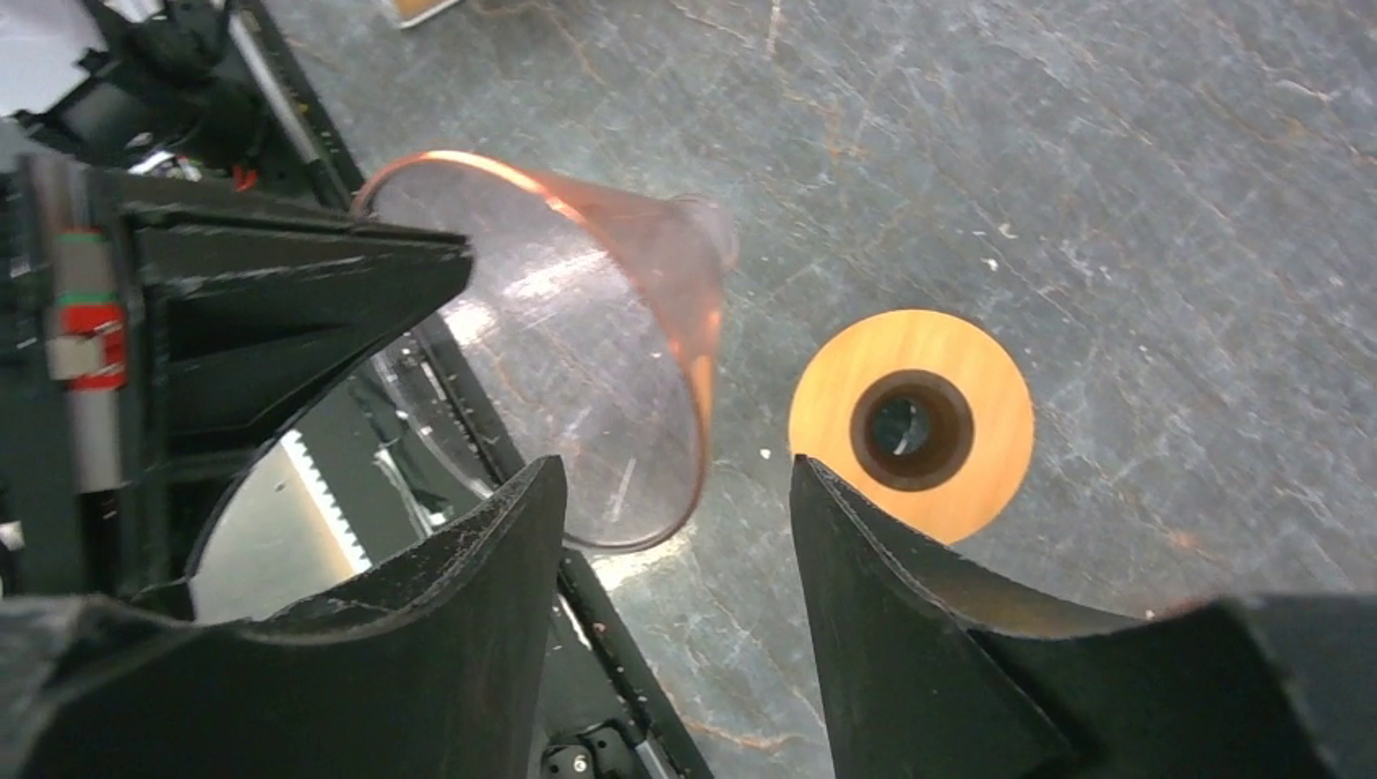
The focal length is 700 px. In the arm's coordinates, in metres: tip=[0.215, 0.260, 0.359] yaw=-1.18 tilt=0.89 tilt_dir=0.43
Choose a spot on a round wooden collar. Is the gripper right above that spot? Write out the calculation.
Round wooden collar: pixel (910, 365)
Spot straight below the gripper: (710, 417)
Error right in the image: about 0.102 m
Error up in the image: about 0.029 m
Image right, in the arm's axes = (cos(yaw), sin(yaw)) = (cos(-1.18), sin(-1.18)) = (0.381, -0.925)
Image up, in the arm's axes = (-sin(yaw), cos(yaw)) = (0.925, 0.381)
Move = error right * image right + error up * image up = 0.102 * (0.381, -0.925) + 0.029 * (0.925, 0.381) = (0.066, -0.083) m
Goal = tip + move = (0.215, 0.260) + (0.066, -0.083) = (0.281, 0.177) m
Distance to move = sqrt(0.066^2 + (-0.083)^2) = 0.106 m
Lined up (within 0.02 m)? 0.106 >= 0.02, so no
